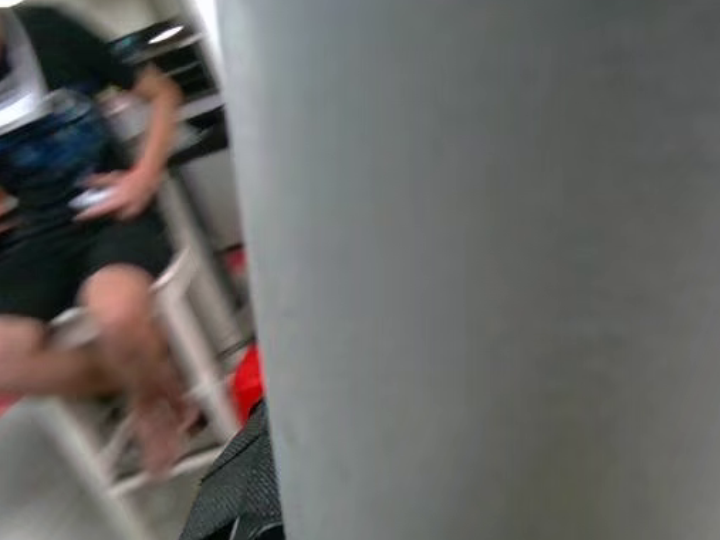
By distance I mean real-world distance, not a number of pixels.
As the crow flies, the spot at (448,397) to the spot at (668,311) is 1.8 centimetres.
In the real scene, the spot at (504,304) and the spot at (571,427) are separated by 1.2 centimetres, point to point.
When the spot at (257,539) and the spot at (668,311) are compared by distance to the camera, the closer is the spot at (668,311).
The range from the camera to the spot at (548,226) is 4.0 centimetres.
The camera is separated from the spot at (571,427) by 4.5 centimetres.
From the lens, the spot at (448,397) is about 4.7 centimetres away.
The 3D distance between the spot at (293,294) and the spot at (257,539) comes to 3.0 centimetres.
